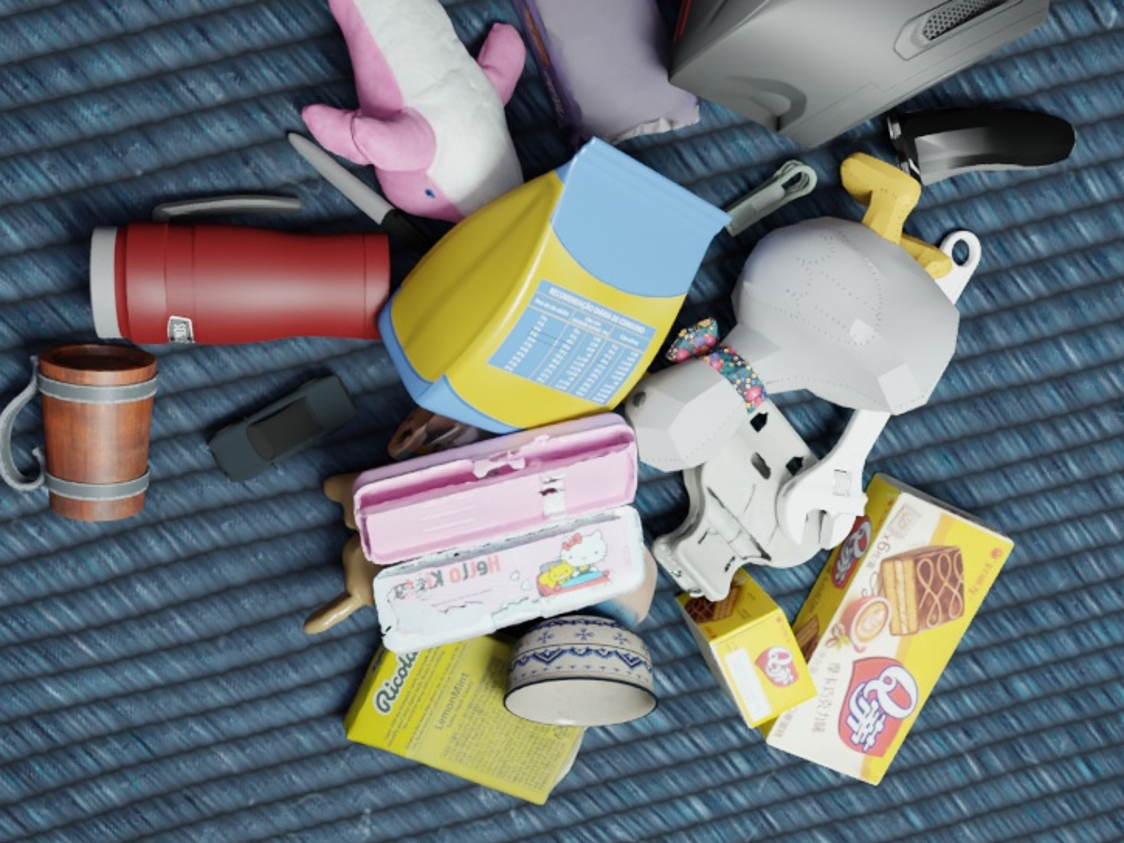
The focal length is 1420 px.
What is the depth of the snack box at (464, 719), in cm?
113.2
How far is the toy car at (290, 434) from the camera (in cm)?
105.1
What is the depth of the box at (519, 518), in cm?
100.9
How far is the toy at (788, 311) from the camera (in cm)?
101.0
